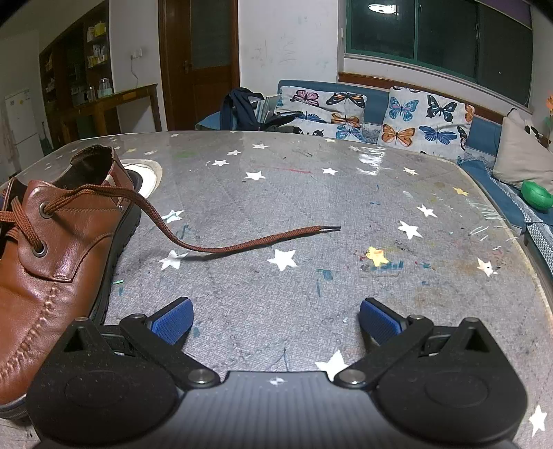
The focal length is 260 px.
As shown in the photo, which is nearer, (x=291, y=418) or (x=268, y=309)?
(x=291, y=418)

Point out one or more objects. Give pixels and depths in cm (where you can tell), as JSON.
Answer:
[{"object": "blue sofa", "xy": [376, 103], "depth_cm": 144.0}, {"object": "dark bag", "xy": [241, 107], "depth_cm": 112.3}, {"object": "brown leather shoe", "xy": [52, 249]}]

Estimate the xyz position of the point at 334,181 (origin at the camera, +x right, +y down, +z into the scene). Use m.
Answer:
(0.072, -0.070, 0.302)

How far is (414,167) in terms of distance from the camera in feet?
1.174

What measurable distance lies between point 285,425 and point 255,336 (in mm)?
103

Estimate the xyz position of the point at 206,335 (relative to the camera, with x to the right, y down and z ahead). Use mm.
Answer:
(-41, 57, 141)

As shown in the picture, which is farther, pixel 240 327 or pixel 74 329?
pixel 240 327

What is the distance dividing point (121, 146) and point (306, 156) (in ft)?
1.417

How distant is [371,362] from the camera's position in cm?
6.1

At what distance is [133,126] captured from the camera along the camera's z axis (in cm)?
234.1

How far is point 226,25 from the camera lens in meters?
1.710

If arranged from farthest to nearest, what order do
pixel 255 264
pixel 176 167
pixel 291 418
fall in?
pixel 176 167 > pixel 255 264 > pixel 291 418

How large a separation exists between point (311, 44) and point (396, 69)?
88.7 cm

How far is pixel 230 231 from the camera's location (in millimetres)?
223

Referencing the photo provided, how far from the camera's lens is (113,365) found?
52 mm

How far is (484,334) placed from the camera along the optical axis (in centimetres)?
6.3

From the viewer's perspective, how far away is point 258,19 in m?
1.428

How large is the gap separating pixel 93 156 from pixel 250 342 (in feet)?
0.758
